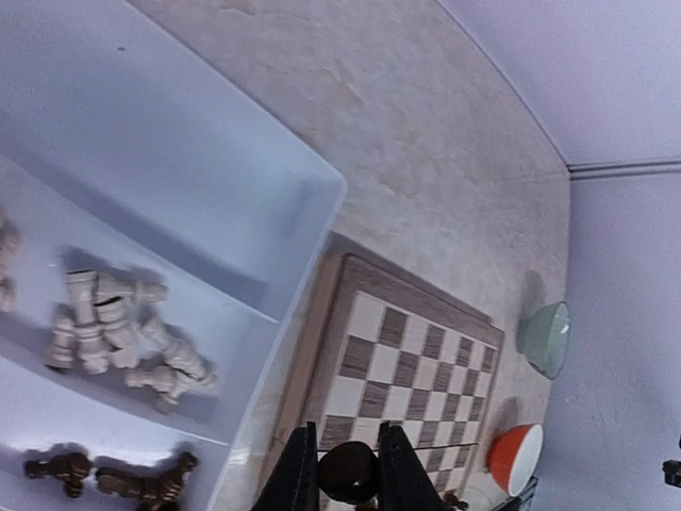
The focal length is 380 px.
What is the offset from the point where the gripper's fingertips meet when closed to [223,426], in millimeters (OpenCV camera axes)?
(-72, 52, 110)

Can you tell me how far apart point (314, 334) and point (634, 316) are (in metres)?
0.753

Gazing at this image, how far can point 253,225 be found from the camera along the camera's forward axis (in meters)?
0.241

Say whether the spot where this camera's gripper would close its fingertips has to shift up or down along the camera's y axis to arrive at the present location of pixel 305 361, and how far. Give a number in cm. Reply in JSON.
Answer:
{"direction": "down", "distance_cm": 2.2}

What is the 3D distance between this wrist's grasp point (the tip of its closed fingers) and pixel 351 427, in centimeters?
19.0

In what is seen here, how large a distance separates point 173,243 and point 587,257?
33.84 inches

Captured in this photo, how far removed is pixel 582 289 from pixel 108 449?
89.5cm

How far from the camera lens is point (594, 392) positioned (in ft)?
2.160

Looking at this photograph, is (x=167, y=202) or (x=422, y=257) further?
(x=422, y=257)

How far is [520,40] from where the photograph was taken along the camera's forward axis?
456 millimetres

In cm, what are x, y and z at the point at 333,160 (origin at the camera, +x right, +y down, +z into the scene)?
(-0.6, -7.5, 28.7)

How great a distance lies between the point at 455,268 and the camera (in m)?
0.401

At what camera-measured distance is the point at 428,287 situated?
1.207 feet

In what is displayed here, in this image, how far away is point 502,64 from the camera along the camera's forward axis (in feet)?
1.707

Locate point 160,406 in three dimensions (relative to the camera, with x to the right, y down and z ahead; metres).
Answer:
(-0.105, 0.087, 0.189)

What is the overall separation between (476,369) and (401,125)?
10.74 inches

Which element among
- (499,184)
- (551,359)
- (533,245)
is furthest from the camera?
(533,245)

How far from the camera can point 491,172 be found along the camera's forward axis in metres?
0.462

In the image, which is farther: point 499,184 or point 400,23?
point 499,184

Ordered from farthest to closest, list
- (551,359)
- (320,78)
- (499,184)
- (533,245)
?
(533,245)
(551,359)
(499,184)
(320,78)

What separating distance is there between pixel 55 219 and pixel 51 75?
84 mm

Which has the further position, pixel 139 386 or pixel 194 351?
pixel 194 351

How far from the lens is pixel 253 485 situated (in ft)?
0.781

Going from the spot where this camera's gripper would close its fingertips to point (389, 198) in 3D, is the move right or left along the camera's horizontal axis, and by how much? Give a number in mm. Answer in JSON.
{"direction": "right", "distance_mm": 42}

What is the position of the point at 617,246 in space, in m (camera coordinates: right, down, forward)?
(0.625, -0.022, 0.694)

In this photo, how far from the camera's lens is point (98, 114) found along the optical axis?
172mm

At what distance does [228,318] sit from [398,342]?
14.2 centimetres
